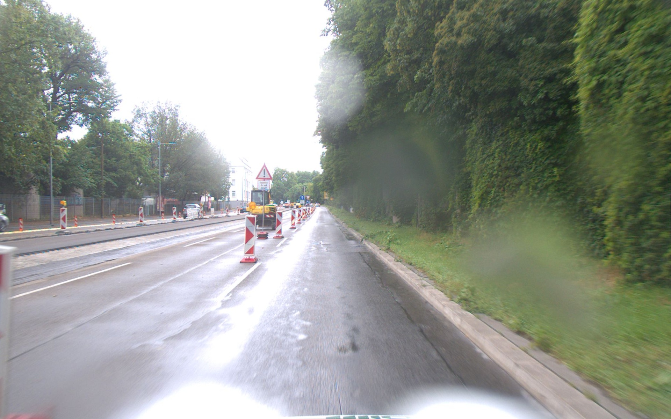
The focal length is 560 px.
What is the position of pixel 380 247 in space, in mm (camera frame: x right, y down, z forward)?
(1345, 1340, 19338)

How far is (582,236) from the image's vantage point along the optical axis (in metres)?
13.3

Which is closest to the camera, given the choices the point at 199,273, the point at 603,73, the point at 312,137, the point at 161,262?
the point at 603,73

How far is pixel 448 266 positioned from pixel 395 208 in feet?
79.2

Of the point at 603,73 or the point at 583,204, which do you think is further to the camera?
the point at 583,204

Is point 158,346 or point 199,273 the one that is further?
point 199,273

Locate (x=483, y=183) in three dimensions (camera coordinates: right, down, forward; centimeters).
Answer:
(380, -59, 1506)

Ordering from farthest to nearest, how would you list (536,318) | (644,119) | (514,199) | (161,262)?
(161,262) → (514,199) → (644,119) → (536,318)

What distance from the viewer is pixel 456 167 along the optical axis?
64.5 ft

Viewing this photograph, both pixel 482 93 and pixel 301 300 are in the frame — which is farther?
pixel 482 93

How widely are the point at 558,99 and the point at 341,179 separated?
58106 mm

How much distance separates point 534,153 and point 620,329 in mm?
8473

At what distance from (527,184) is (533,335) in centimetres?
839

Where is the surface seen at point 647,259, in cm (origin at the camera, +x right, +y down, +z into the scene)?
(432, 72, 796)

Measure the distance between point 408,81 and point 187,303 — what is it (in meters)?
15.5

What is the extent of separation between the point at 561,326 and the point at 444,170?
18.3 meters

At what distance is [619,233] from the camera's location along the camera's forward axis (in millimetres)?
8409

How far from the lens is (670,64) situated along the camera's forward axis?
7586mm

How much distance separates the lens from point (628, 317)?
20.4ft

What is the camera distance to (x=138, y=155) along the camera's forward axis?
7636 cm

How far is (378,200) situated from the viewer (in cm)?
4583

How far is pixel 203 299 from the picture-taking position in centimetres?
954

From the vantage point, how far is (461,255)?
1348cm
